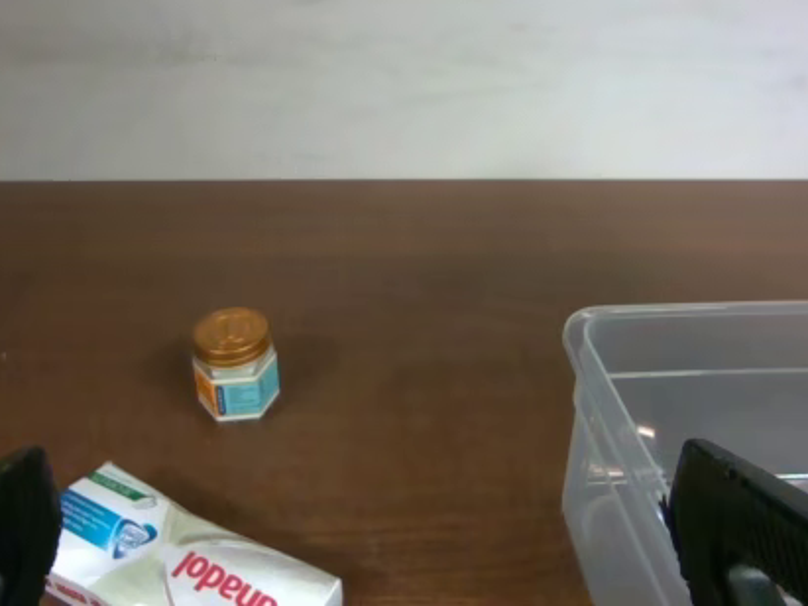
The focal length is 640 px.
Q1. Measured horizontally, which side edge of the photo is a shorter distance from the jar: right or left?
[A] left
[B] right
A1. A

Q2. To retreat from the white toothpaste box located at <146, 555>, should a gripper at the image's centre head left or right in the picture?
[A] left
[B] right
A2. B

